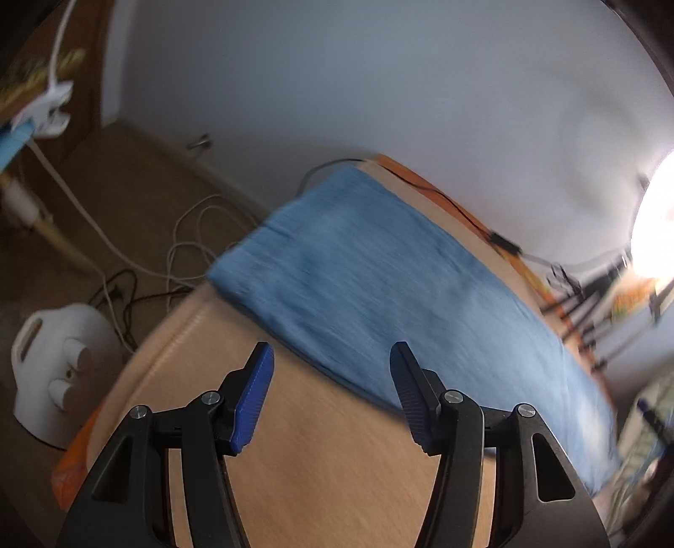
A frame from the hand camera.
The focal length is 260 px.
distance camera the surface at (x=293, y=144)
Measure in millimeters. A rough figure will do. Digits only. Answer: 500
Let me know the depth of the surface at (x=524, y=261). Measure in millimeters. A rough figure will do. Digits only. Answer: 424
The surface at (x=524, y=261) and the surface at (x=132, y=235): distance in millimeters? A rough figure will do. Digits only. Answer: 886
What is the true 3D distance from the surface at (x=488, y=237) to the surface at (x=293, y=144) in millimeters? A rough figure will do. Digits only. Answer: 436
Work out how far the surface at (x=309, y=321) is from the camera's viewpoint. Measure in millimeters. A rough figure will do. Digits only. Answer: 169
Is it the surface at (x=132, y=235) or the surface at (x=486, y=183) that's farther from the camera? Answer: surface at (x=132, y=235)
